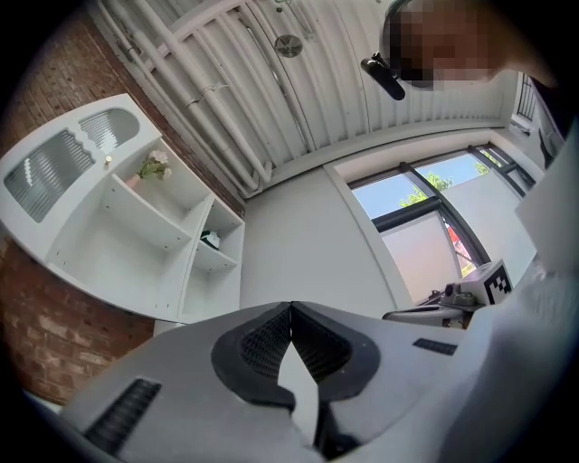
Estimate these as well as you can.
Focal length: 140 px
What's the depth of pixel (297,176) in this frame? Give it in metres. 1.624 m
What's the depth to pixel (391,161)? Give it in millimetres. 1429 mm
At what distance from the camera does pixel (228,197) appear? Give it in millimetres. 1399 mm
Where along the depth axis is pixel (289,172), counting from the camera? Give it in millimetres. 1543 mm
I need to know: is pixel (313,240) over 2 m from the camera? No
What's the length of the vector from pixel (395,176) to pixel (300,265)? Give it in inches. 68.2 in
